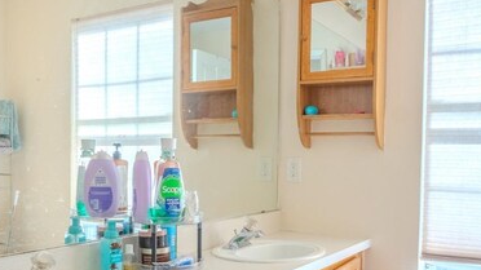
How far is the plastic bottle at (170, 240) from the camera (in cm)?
164.5
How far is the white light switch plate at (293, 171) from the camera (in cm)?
261.7
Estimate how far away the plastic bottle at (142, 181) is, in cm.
180.3
